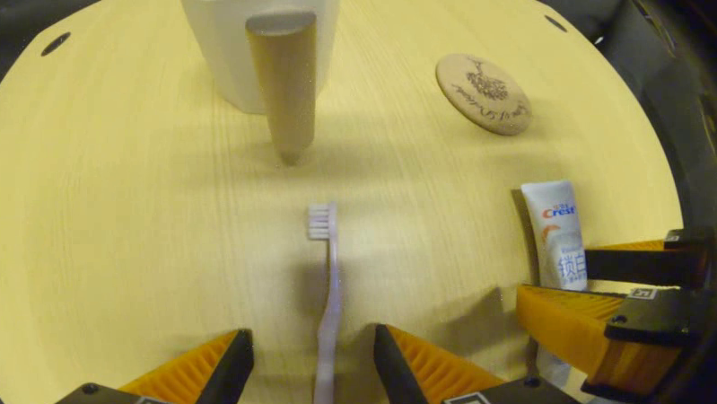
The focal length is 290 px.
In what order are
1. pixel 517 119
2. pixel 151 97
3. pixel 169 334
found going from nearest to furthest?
pixel 169 334 → pixel 151 97 → pixel 517 119

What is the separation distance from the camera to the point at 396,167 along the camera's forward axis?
17.6 cm

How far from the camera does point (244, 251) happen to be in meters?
0.14

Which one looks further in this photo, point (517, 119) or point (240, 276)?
point (517, 119)

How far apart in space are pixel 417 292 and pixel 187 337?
134 mm

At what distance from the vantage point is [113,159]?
14.2 cm

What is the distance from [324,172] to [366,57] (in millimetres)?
122

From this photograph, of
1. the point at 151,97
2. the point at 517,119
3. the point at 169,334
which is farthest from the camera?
the point at 517,119

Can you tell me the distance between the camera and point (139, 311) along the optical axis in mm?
119

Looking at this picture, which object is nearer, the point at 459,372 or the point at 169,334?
the point at 459,372

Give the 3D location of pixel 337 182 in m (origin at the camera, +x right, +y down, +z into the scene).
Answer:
(-0.012, -0.013, 0.166)

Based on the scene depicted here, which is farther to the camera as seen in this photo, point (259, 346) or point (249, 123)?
point (249, 123)

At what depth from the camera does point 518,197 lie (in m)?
0.19

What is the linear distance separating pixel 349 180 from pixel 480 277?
108 mm

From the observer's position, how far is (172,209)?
14.2cm

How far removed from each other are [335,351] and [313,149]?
0.13 meters

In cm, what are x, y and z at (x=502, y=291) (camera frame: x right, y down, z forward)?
(9.8, 6.4, 16.6)

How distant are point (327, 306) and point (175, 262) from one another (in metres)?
0.09

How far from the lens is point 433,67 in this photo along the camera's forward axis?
8.41 inches

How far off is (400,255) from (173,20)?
0.33 meters

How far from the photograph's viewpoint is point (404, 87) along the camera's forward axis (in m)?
0.20

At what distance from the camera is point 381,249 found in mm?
159

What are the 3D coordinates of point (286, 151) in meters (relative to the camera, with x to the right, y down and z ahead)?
(-0.037, -0.030, 0.144)
